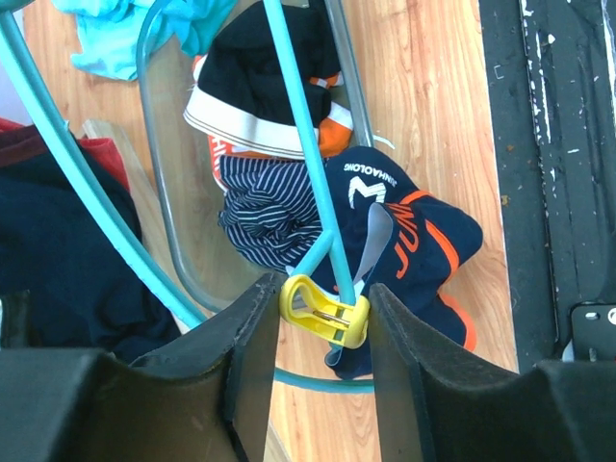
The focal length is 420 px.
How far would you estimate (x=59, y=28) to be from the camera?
0.675m

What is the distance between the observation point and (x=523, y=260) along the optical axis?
1.272 ft

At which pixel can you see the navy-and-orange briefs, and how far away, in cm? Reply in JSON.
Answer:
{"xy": [414, 232], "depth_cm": 22.8}

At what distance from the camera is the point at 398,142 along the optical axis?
43.3 centimetres

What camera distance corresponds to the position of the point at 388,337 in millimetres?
97

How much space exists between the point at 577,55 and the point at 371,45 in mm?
198

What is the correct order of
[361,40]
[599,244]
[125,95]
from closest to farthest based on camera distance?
[599,244], [361,40], [125,95]

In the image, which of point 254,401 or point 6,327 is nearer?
point 254,401

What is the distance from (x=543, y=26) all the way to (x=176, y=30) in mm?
416

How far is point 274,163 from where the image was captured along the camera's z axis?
0.448m

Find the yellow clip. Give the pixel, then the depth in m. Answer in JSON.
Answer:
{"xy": [320, 310], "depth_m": 0.144}

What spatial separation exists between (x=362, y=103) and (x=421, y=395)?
1.091ft

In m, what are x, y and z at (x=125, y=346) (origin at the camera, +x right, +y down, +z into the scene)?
(-0.238, 0.152, 0.551)

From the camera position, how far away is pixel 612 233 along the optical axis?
13.67 inches

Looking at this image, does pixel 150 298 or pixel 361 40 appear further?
pixel 150 298

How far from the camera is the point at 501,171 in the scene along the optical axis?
1.304 feet

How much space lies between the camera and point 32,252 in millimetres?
489

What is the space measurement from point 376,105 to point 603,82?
0.208 meters

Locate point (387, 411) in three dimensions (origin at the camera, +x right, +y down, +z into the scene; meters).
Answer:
(0.019, 0.044, 0.099)
